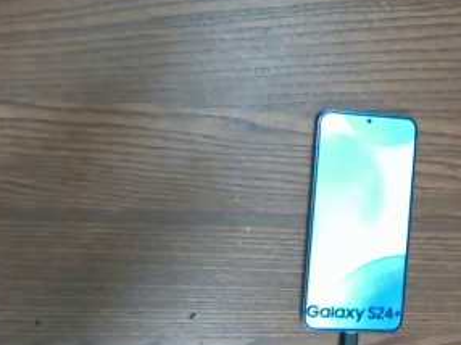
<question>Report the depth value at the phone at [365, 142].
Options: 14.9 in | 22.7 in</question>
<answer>14.9 in</answer>
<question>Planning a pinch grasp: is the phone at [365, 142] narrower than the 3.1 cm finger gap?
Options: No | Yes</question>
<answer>No</answer>
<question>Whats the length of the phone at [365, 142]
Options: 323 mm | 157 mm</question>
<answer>157 mm</answer>
